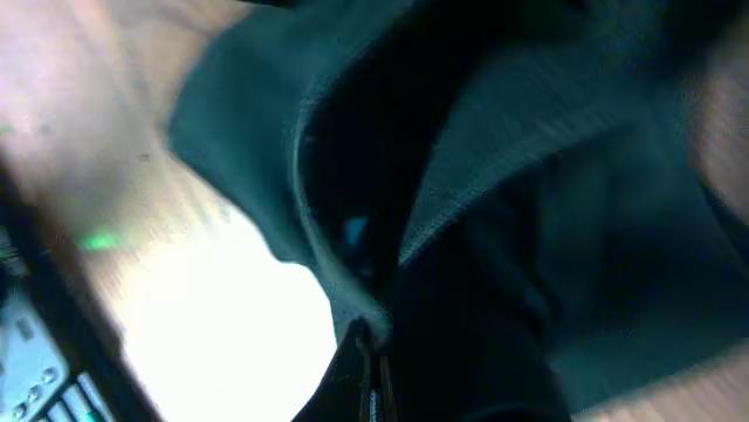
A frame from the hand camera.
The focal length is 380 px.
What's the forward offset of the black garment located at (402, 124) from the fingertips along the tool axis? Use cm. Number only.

11.0

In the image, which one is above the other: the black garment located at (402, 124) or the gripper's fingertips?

the black garment located at (402, 124)

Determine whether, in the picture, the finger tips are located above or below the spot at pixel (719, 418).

above

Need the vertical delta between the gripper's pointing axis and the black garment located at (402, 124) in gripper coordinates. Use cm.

up by 3.2

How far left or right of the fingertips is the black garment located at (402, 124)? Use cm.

right by 1.4

